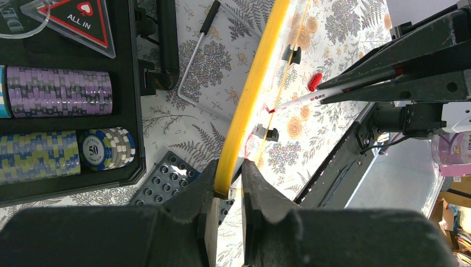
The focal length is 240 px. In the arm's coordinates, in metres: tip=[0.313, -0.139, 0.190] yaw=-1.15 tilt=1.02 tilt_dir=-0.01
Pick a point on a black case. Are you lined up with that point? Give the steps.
Black case: at (46, 50)
Where the gripper would land if lowered straight down: (154, 151)
Offset right in the picture ≈ -0.103 m
Offset up in the picture ≈ 0.090 m
Picture right, in the arm's axes = (cos(yaw), sin(yaw)) = (cos(-1.15), sin(-1.15)) = (0.408, -0.913)
Picture up, in the arm's axes = (-sin(yaw), cos(yaw)) = (0.913, 0.408)
Move = offset right × picture right + offset up × picture up = -0.103 × (0.408, -0.913) + 0.090 × (0.913, 0.408) = (0.040, 0.131) m
New position = tip + move = (0.313, -0.139) + (0.040, 0.131) = (0.353, -0.008) m
Length of the move = √(0.040² + 0.131²) = 0.137 m
Lined up (within 0.02 m)? 0.137 ≥ 0.02, so no
